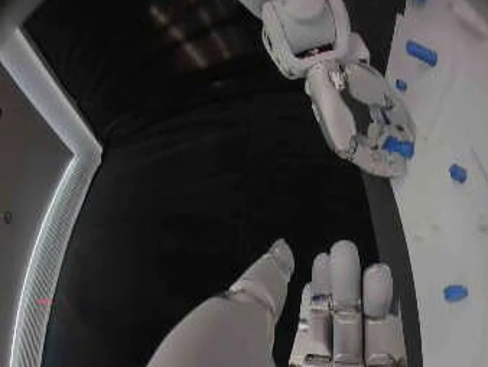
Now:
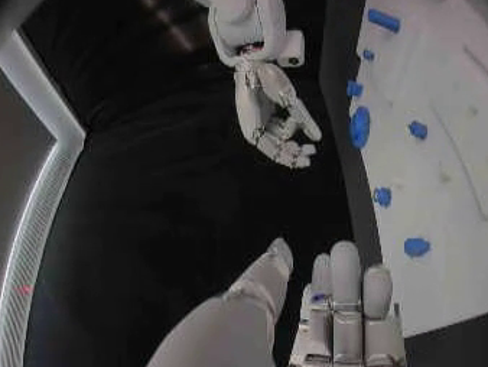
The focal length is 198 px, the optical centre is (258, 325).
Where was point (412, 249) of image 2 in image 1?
[450, 295]
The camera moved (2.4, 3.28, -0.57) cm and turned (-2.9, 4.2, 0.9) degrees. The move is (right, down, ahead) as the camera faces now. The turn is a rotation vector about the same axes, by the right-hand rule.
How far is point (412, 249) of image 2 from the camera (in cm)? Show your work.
In image 1: (450, 295)
Lens distortion: too large to triangulate
Depth by eye ~ 16.5 cm
